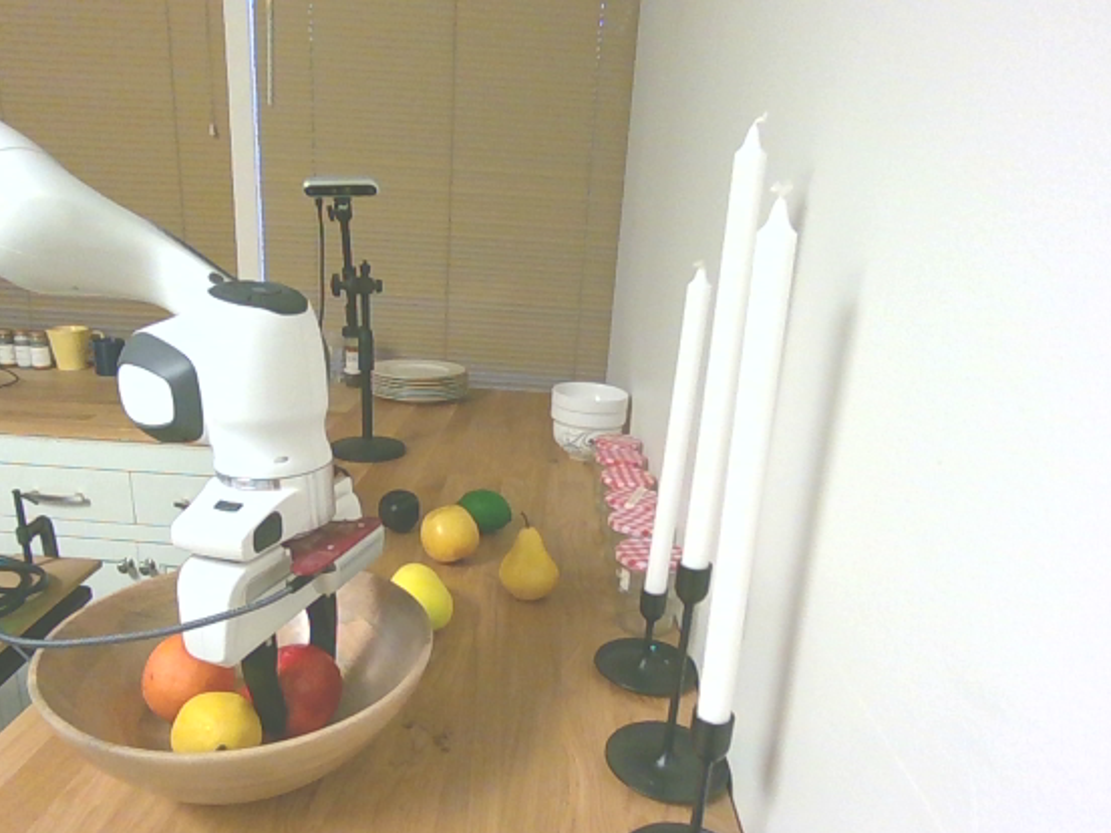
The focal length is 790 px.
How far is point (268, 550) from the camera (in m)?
0.561
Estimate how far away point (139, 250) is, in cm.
69.5
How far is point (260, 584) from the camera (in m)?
0.578
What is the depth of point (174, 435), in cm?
58.1
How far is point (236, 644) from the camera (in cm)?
55.6
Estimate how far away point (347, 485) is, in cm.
69.3
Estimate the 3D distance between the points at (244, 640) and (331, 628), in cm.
12.8
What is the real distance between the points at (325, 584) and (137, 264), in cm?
33.4
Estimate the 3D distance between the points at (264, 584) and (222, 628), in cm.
5.2
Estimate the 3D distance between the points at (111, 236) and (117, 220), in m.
0.016
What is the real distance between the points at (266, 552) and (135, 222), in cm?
34.8
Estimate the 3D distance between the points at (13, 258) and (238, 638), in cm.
38.3
